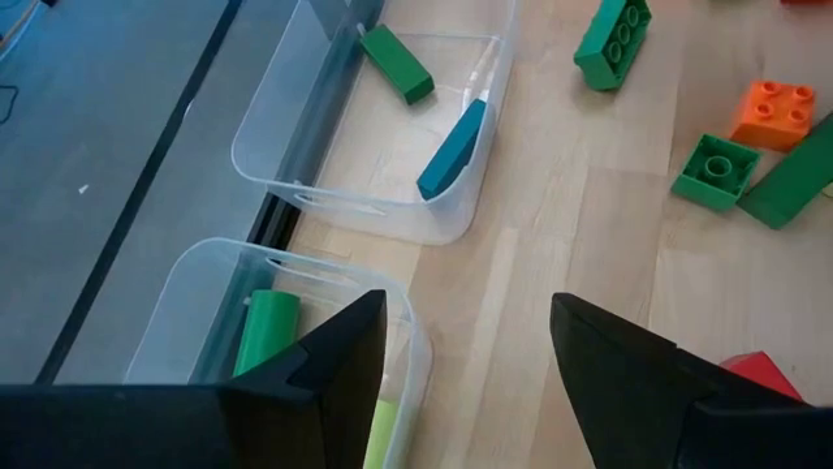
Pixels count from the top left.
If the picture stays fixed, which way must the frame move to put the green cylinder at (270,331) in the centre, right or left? left
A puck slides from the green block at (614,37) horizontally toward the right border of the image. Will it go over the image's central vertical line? no
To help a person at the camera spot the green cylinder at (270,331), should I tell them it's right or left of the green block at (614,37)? left
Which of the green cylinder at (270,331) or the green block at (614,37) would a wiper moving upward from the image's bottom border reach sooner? the green cylinder
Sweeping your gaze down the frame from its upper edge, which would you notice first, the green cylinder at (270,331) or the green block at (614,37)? the green block
